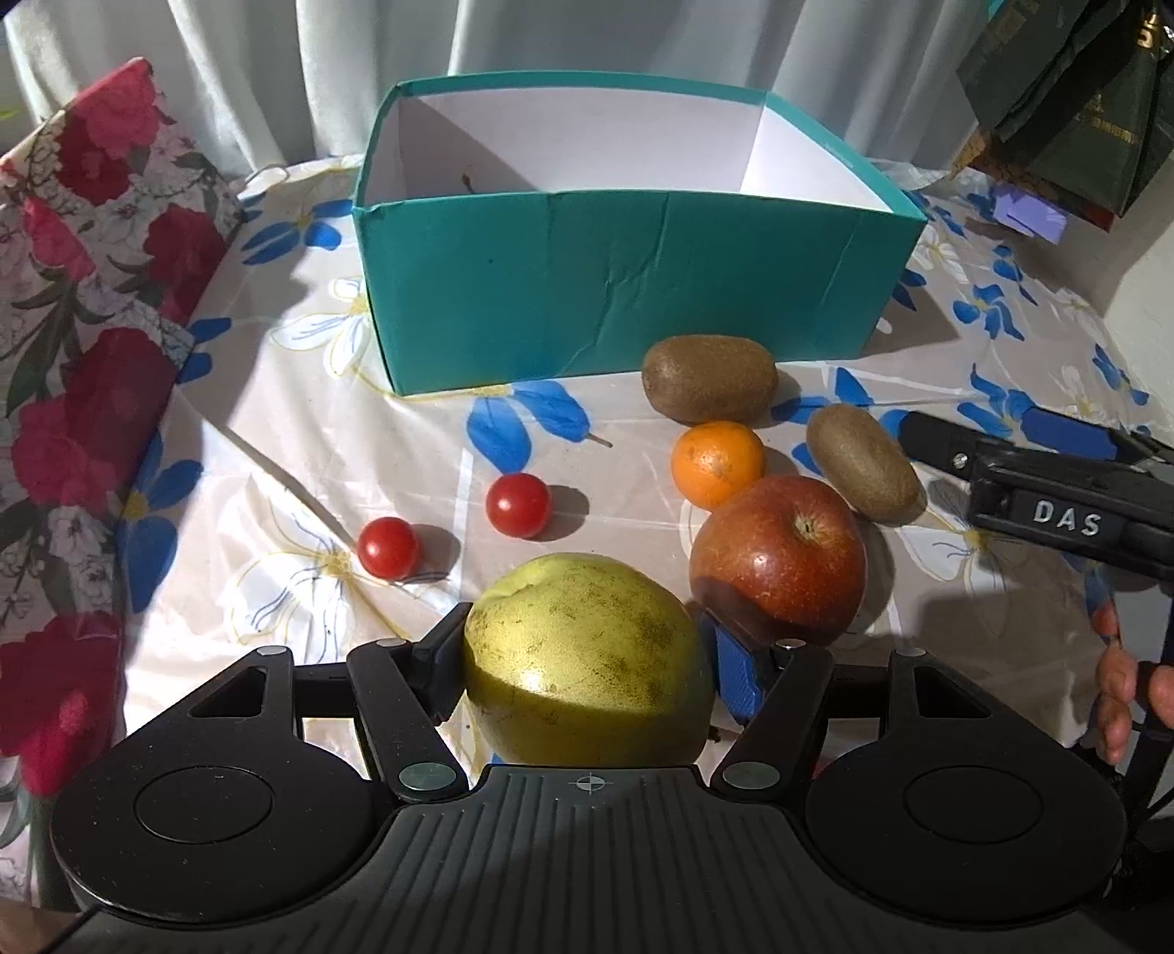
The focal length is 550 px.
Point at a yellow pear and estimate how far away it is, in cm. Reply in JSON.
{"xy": [585, 660], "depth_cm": 10.4}
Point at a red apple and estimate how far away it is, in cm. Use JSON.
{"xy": [776, 564], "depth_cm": 17.6}
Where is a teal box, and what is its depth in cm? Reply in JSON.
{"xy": [544, 223], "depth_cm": 20.0}
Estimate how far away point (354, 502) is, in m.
0.232
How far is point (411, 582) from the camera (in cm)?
21.5
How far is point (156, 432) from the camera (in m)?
0.244
